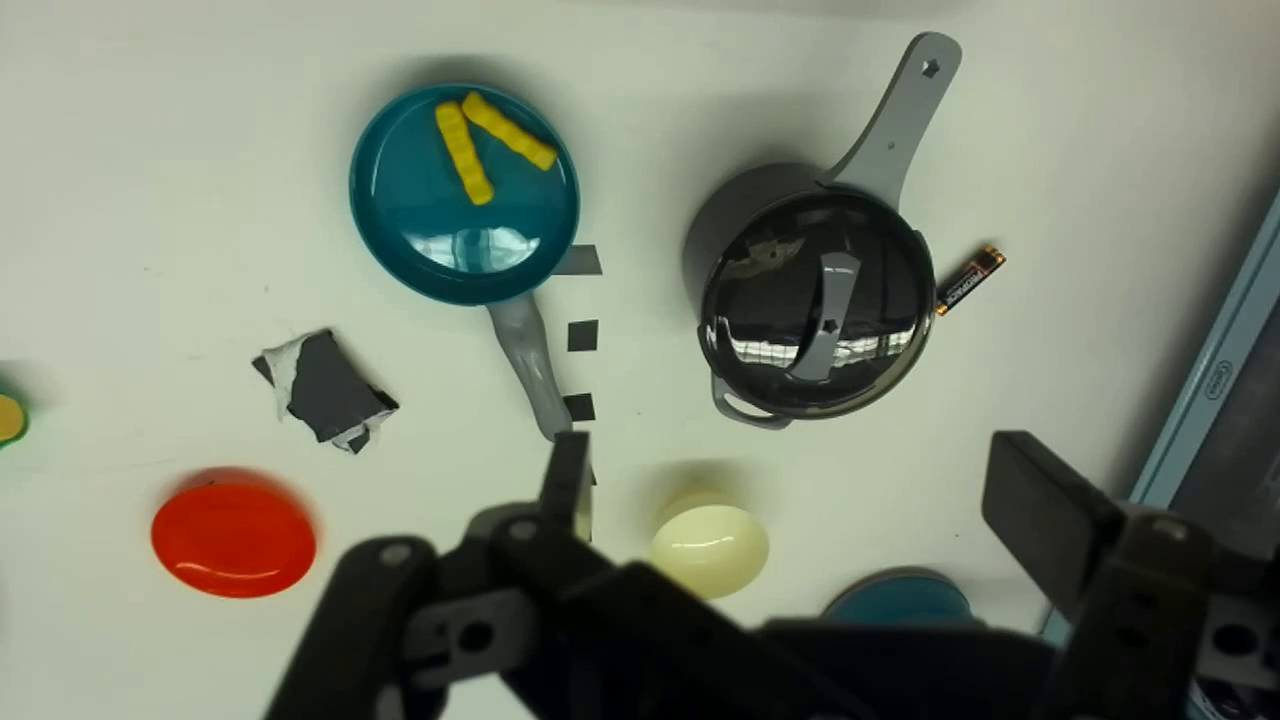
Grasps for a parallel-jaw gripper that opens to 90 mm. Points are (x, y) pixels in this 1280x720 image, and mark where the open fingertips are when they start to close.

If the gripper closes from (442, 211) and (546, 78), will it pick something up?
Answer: Yes

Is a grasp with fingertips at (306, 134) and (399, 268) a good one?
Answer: No

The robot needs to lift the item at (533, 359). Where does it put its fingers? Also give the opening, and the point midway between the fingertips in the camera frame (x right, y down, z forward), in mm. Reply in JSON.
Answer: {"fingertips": [[522, 209], [586, 273]], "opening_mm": 50, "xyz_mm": [-48, -67, 404]}

